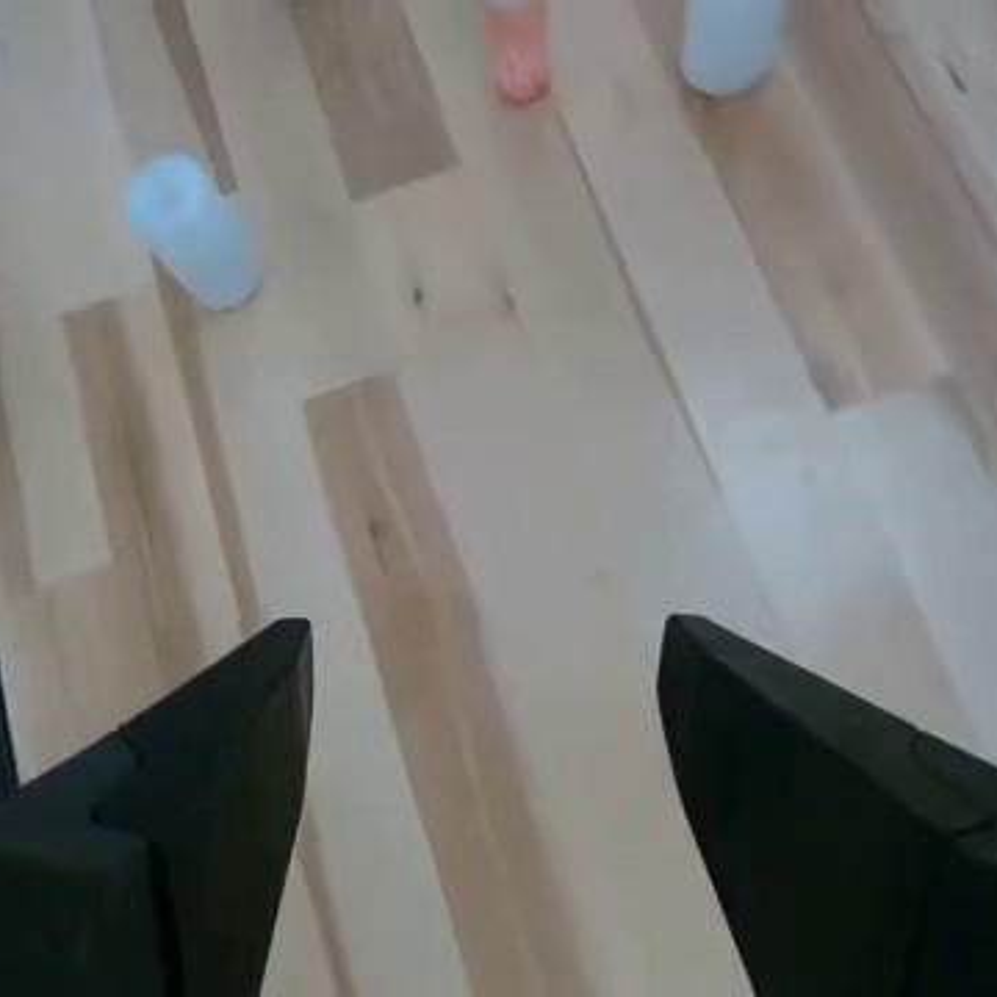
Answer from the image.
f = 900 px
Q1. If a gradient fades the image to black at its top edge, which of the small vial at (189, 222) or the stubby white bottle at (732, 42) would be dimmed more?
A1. the stubby white bottle

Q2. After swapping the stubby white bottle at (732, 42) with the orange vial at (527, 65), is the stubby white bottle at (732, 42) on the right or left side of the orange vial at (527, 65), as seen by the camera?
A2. left

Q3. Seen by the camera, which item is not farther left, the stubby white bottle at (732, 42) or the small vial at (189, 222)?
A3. the stubby white bottle

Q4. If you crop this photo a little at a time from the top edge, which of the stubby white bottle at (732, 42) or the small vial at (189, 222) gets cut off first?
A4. the stubby white bottle

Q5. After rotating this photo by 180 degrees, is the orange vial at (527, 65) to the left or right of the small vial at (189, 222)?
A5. left

